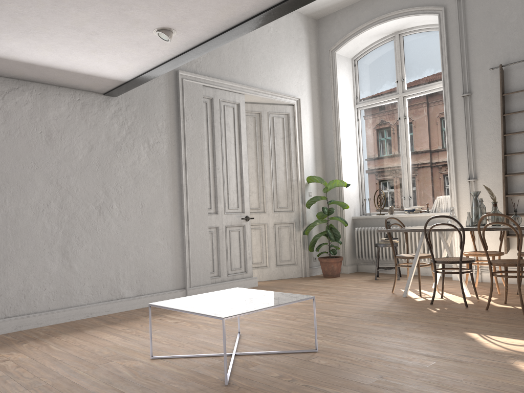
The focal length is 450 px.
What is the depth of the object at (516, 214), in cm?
472.8
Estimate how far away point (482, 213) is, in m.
4.93
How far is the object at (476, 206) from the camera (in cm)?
512.8
